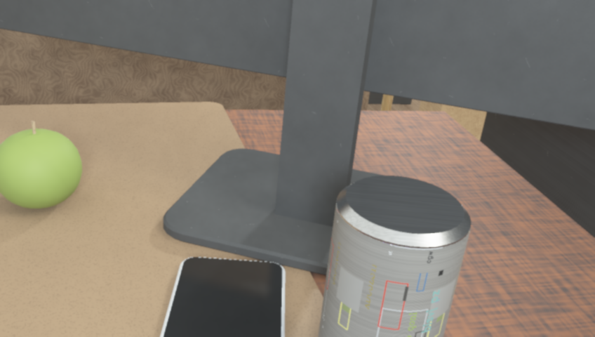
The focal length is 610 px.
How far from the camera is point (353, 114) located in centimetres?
44.3

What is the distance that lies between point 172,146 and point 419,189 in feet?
1.197

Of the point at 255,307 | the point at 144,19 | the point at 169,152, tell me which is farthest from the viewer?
the point at 169,152

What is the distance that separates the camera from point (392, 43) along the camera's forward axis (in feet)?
1.448

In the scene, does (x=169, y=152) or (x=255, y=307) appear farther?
(x=169, y=152)

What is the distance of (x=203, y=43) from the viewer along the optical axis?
1.575 feet

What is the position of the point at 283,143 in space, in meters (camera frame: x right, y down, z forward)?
(-0.011, -0.019, 0.468)

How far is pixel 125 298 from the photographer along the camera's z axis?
40.0cm

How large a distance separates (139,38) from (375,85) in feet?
0.640

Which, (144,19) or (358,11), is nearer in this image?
(358,11)

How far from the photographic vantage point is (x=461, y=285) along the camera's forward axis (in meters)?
0.452

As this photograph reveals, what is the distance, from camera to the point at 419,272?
0.275m

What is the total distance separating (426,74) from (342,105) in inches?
2.60

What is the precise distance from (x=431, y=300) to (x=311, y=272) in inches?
6.66

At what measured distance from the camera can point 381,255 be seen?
27.4 cm

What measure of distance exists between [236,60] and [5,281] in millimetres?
230

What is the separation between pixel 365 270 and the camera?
0.281 meters

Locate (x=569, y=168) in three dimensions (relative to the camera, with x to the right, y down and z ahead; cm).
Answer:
(30.1, 0.0, 66.9)

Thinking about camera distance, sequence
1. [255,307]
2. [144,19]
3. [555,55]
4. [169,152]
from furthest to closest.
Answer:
1. [169,152]
2. [144,19]
3. [555,55]
4. [255,307]

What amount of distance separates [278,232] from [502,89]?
19.7 cm

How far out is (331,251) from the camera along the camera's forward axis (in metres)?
0.304

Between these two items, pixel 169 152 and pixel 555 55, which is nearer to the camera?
pixel 555 55

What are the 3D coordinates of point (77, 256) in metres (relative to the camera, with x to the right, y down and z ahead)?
(-0.158, 0.063, 0.436)
